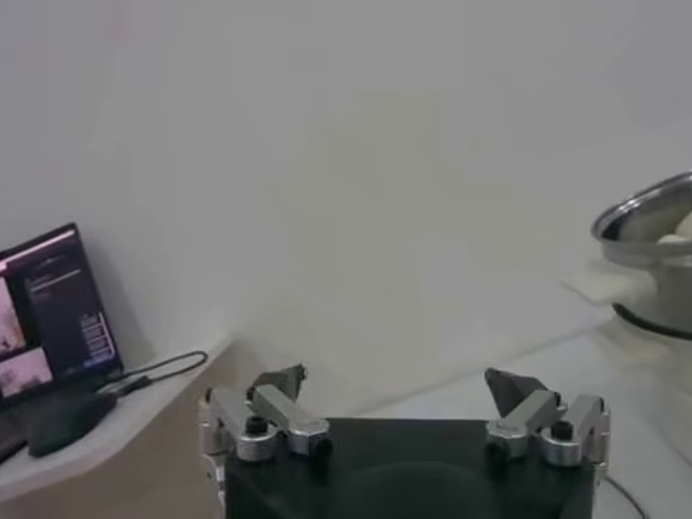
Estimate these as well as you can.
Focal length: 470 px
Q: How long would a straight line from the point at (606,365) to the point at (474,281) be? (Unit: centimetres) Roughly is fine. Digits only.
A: 21
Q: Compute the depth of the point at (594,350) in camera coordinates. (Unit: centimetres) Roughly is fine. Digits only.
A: 63
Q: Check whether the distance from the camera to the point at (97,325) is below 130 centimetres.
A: Yes
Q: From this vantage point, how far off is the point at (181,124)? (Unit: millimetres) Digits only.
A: 705
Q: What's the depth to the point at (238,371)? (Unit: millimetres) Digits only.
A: 769
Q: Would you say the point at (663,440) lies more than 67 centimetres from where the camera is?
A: No
